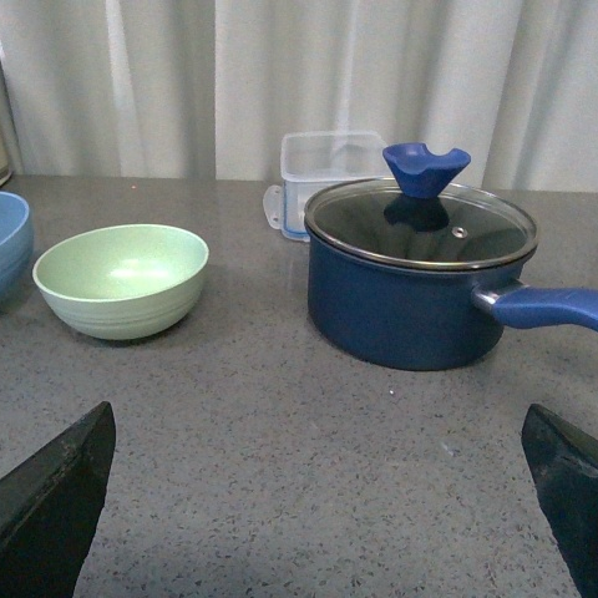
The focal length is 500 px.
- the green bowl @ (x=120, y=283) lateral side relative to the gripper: Left.
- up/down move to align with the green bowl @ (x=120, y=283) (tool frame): Down 14 cm.
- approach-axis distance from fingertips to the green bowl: 32 cm.
